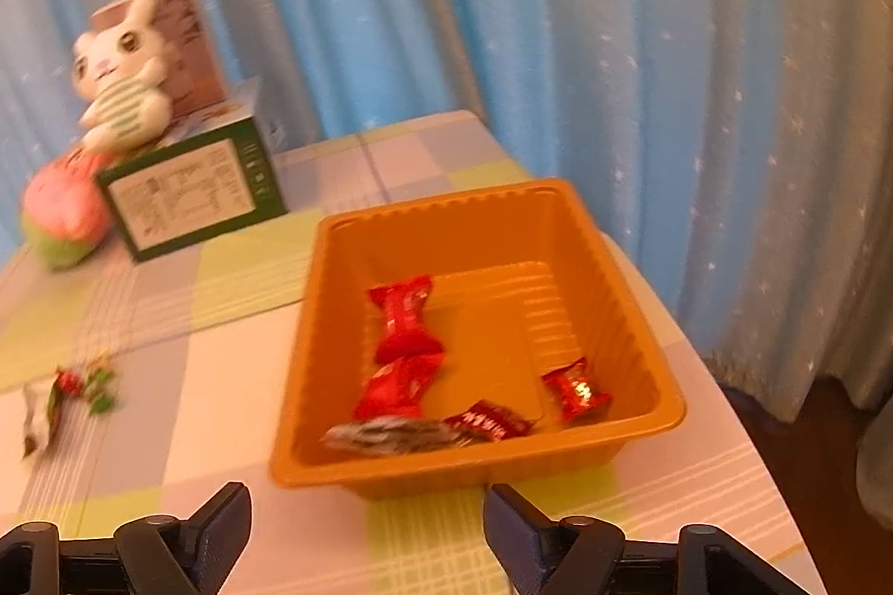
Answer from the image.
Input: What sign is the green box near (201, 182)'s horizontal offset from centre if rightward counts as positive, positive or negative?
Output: negative
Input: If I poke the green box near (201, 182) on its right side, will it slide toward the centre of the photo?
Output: no
